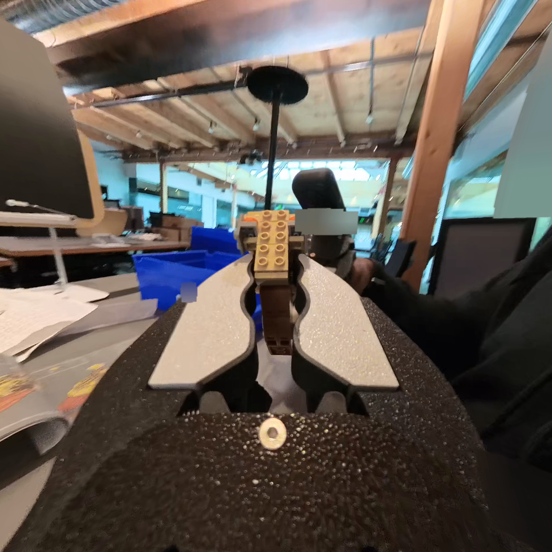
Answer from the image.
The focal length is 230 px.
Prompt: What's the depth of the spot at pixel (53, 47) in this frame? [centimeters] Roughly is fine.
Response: about 275 cm

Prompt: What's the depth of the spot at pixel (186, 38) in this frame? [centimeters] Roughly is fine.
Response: about 218 cm

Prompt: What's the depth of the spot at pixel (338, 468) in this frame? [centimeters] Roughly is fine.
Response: about 4 cm

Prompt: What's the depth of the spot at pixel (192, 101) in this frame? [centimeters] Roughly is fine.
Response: about 444 cm

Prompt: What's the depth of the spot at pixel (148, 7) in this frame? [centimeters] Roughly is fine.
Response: about 215 cm

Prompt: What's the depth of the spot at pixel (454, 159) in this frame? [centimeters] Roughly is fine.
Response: about 489 cm

